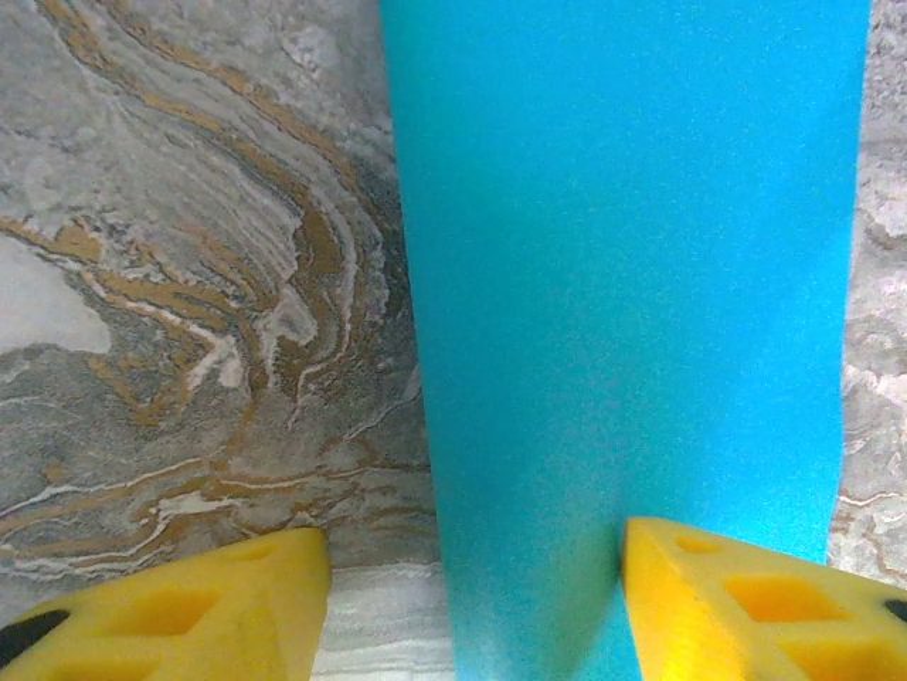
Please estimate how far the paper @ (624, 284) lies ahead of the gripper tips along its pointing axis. 22 millimetres
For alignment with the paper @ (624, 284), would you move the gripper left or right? Right
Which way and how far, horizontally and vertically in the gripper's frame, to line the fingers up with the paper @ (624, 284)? Right 26 millimetres / up 39 millimetres
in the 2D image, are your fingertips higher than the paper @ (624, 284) No
